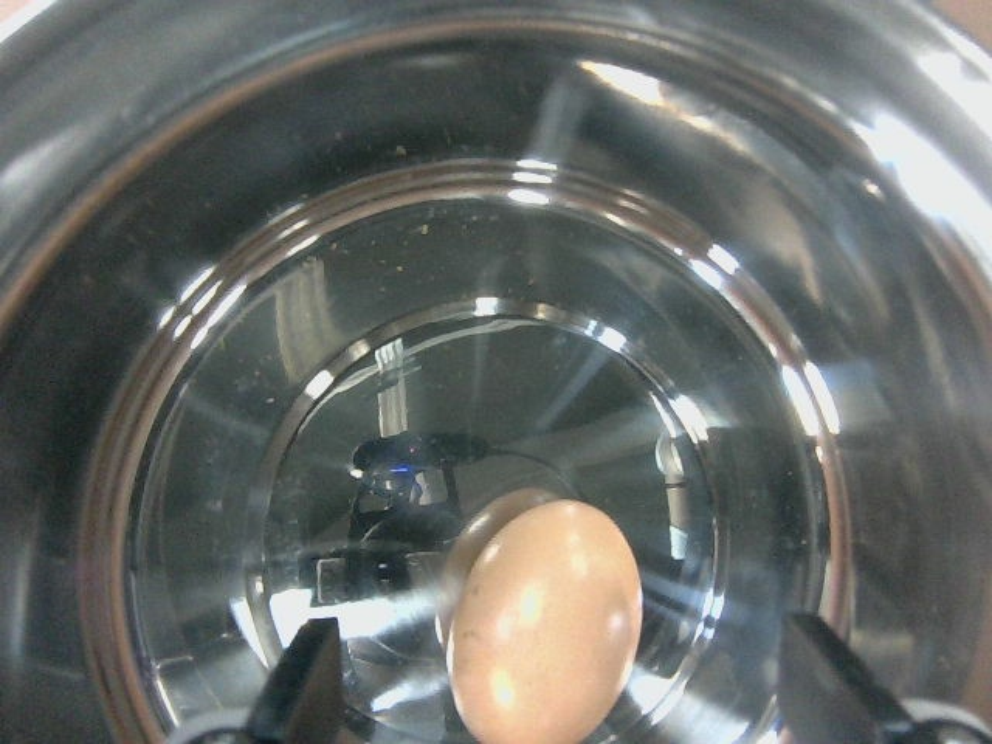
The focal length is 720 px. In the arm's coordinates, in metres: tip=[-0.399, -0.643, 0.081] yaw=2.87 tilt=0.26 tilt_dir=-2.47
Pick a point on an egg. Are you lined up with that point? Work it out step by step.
Egg: pixel (546, 620)
Going straight down, the gripper lands at: (552, 628)
Offset right in the picture: about -0.001 m
Offset up in the picture: about 0.002 m
Picture right, in the arm's axes = (cos(yaw), sin(yaw)) = (cos(2.87), sin(2.87)) = (-0.963, 0.268)
Picture up, in the arm's axes = (-sin(yaw), cos(yaw)) = (-0.268, -0.963)
Move = offset right * picture right + offset up * picture up = -0.001 * (-0.963, 0.268) + 0.002 * (-0.268, -0.963) = (0.000, -0.002) m
Target = tip + move = (-0.399, -0.643) + (0.000, -0.002) = (-0.399, -0.645) m
Length of the move = sqrt(0.000^2 + (-0.002)^2) = 0.002 m
Lined up (within 0.02 m)? 0.002 < 0.02, so yes
